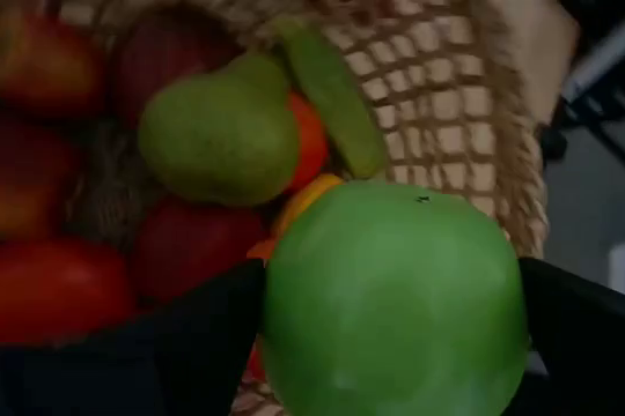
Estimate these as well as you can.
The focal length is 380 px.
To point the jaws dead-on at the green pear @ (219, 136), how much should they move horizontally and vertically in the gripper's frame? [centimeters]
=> Move 8.1 cm to the left and 2.7 cm up.
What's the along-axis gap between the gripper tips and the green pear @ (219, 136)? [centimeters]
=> Estimated 9.1 cm.
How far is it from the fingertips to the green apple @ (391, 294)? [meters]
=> 0.028 m.
